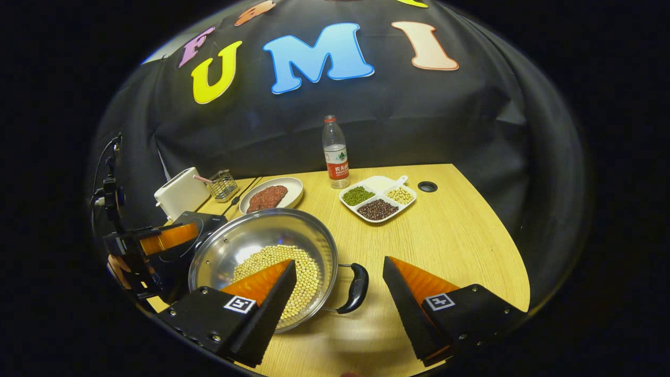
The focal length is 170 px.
Of the spot at pixel <445, 298> and the spot at pixel <301, 120>, which is a longer way from the camera?
the spot at pixel <301, 120>
How far is the spot at pixel <377, 169> from where the picture was taken? (in cm)
56 cm
Is the spot at pixel <433, 180> more than 30 cm from where the picture was taken? (yes/no)
yes
distance camera the spot at pixel <284, 154>
(in cm)
60 cm
Checking: how far is the spot at pixel <363, 167> from my camera right now? (in cm)
58 cm
How far away from the viewer does the spot at pixel <311, 131> sit? (in cm)
54 cm
